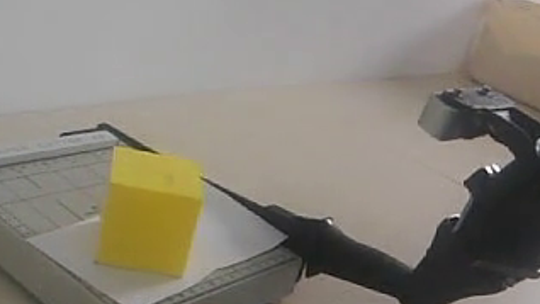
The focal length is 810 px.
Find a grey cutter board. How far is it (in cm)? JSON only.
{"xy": [9, 187], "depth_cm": 59.8}
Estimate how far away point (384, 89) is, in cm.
123.6
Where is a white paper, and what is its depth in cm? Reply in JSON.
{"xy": [231, 233], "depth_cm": 62.0}
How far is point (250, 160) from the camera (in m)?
0.855
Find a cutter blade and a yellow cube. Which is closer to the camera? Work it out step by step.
Cutter blade: at (347, 257), depth ≈ 59.1 cm
Yellow cube: at (151, 211), depth ≈ 52.2 cm
Depths: 52.2 < 59.1
Closer to the camera: yellow cube
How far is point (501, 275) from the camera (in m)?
0.509
